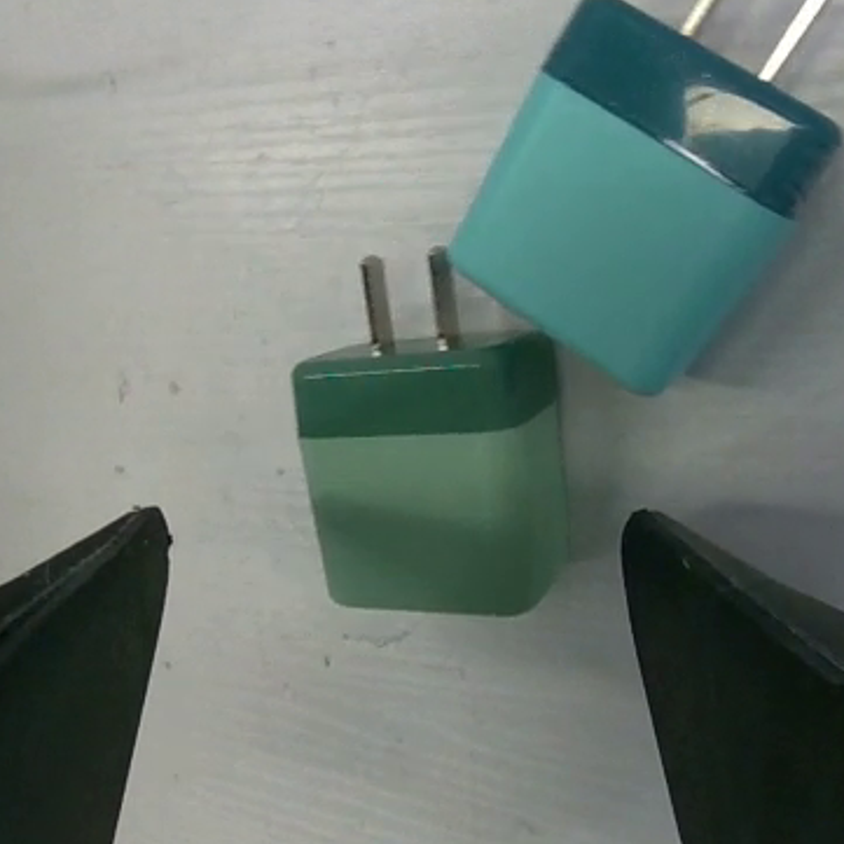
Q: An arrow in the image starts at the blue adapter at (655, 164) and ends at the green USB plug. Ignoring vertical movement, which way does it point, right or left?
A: left
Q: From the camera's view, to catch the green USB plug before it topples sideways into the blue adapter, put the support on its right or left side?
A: right
